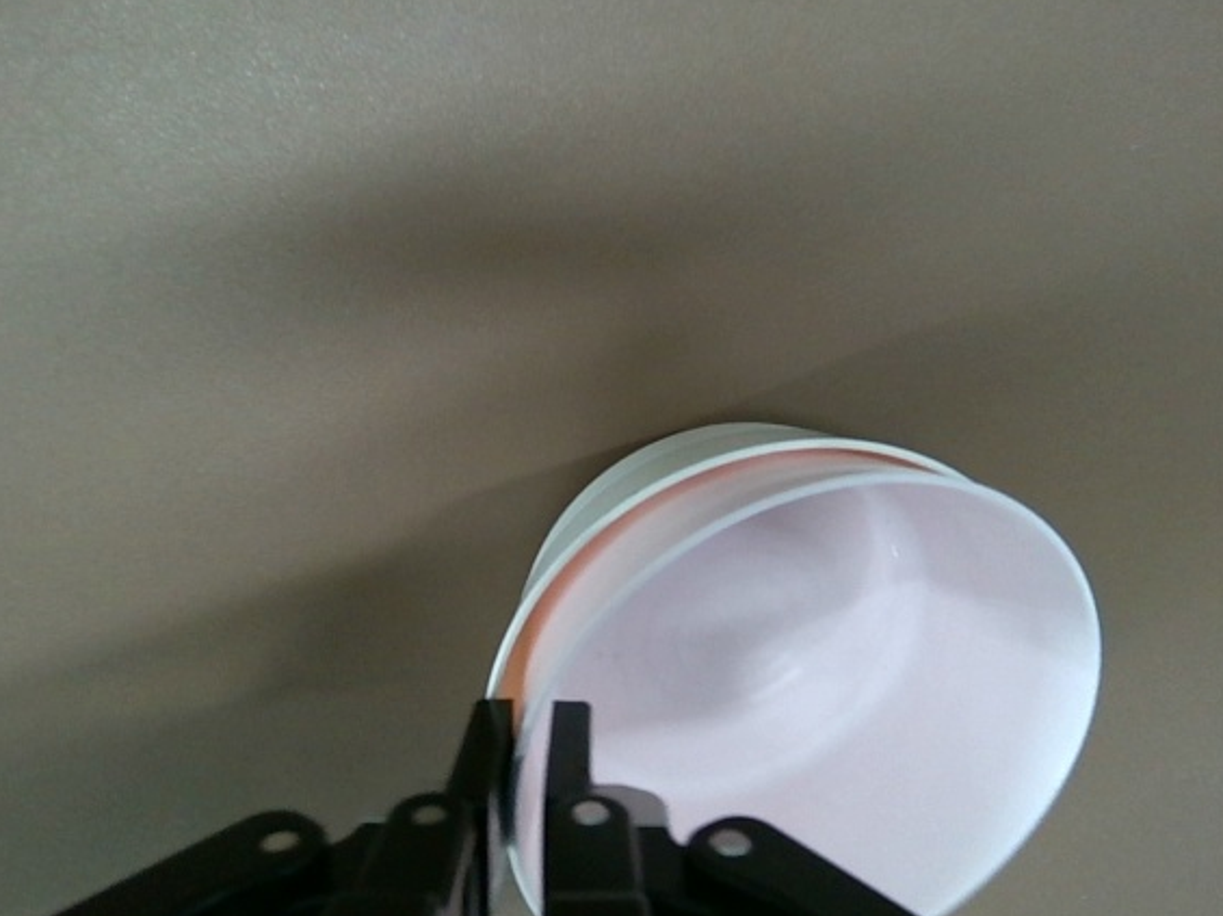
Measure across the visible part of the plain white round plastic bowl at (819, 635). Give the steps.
Real size ≈ 12.4 cm
Opposite edges: (497, 666), (1098, 676)
Apparent size = sqrt((1098 - 497)^2 + (676 - 666)^2) = 601 px
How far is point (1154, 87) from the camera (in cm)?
19.1
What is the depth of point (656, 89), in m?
0.171
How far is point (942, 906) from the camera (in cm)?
18.1
